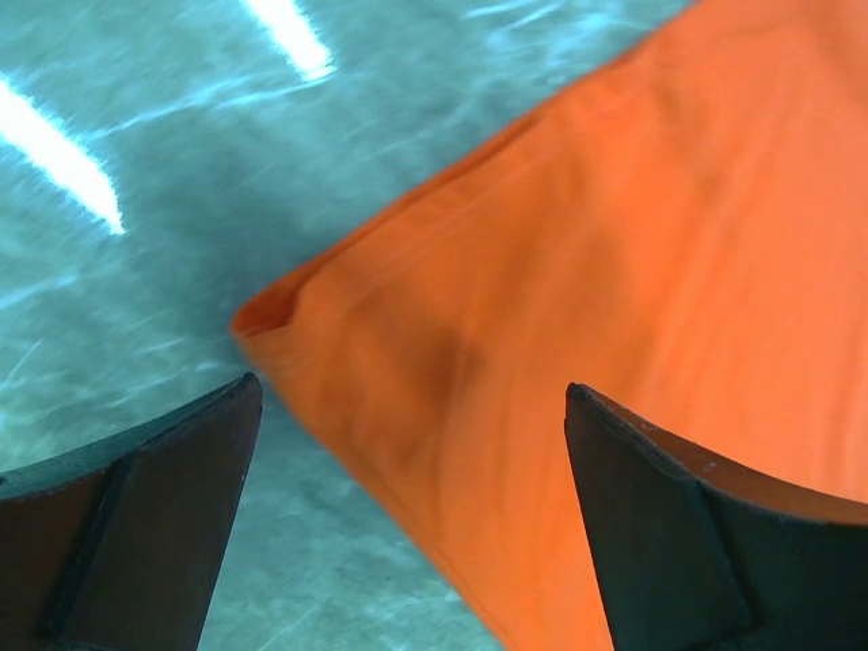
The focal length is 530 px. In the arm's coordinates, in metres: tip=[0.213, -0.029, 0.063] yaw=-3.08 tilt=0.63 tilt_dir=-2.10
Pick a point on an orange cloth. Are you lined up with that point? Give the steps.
Orange cloth: at (653, 243)
Going straight down, the gripper lands at: (361, 326)
Error right in the picture ~ 0.129 m
Error up in the picture ~ 0.022 m
Picture right, in the arm's axes = (cos(yaw), sin(yaw)) = (cos(-3.08), sin(-3.08)) = (-0.998, -0.062)
Picture up, in the arm's axes = (-sin(yaw), cos(yaw)) = (0.062, -0.998)
Move = error right * picture right + error up * picture up = 0.129 * (-0.998, -0.062) + 0.022 * (0.062, -0.998) = (-0.127, -0.030) m
Target = tip + move = (0.213, -0.029) + (-0.127, -0.030) = (0.086, -0.059) m
Distance to move = sqrt((-0.127)**2 + (-0.030)**2) = 0.130 m
Lined up (within 0.02 m)? 0.130 >= 0.02, so no
